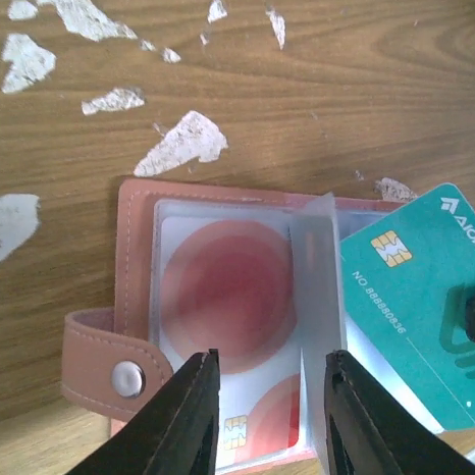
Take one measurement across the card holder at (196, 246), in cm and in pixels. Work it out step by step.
Real size ≈ 8.0 cm
Opposite edges: (66, 325), (297, 326)
Size in the image = √((297 − 66)² + (326 − 325)²) = 231 px
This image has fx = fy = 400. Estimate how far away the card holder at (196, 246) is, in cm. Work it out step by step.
Depth = focal length × real size / size in the image = 400 × 8.0 / 231 = 13.9 cm
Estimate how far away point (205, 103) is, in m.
0.142
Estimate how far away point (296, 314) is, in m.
0.154
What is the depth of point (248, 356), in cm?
14.6
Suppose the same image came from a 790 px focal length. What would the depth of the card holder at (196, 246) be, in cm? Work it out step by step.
Depth = focal length × real size / size in the image = 790 × 8.0 / 231 = 27.4 cm
